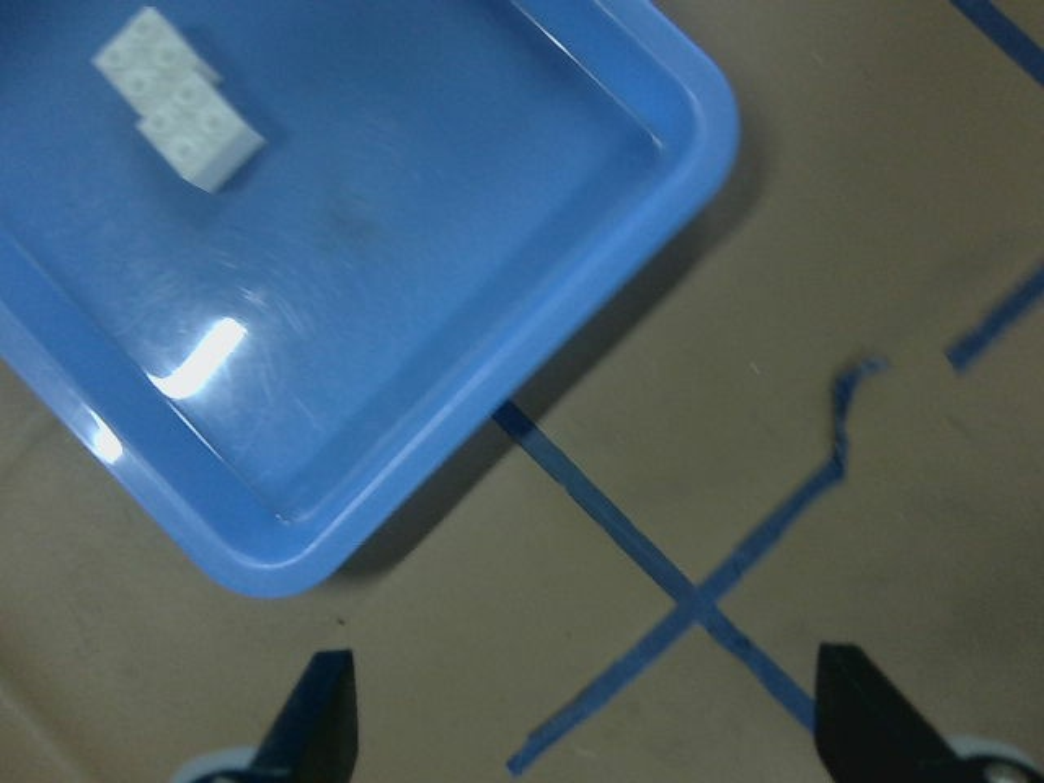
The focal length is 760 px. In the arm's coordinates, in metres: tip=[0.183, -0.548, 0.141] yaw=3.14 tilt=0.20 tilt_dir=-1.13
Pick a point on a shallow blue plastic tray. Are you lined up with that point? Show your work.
Shallow blue plastic tray: pixel (273, 349)
Going straight down, the gripper lands at: (589, 560)
Gap right in the image ≈ -0.128 m
Gap up in the image ≈ 0.088 m
Image right, in the arm's axes = (cos(yaw), sin(yaw)) = (cos(3.14), sin(3.14)) = (-1.000, 0.002)
Image up, in the arm's axes = (-sin(yaw), cos(yaw)) = (-0.002, -1.000)
Move = gap right · image right + gap up · image up = -0.128 · (-1.000, 0.002) + 0.088 · (-0.002, -1.000) = (0.128, -0.088) m
Goal = tip + move = (0.183, -0.548) + (0.128, -0.088) = (0.311, -0.636) m
Distance to move = √(0.128² + (-0.088)²) = 0.155 m
Lined up (within 0.02 m)? 0.155 ≥ 0.02, so no
